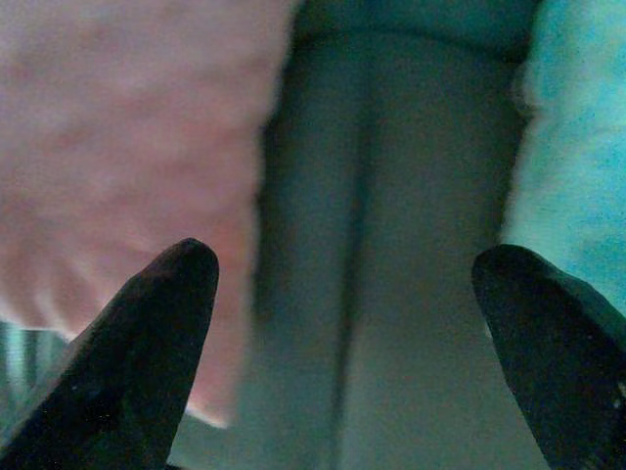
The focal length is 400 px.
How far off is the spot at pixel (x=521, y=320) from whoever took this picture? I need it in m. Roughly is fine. ~0.08 metres
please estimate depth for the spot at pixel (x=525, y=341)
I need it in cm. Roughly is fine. ~8 centimetres
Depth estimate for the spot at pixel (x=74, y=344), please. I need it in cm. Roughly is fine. ~6 centimetres
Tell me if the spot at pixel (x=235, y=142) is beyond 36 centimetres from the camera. Nope
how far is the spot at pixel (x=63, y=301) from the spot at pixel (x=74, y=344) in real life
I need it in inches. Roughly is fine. ~4 inches
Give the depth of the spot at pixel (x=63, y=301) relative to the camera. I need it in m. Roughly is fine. ~0.15 metres
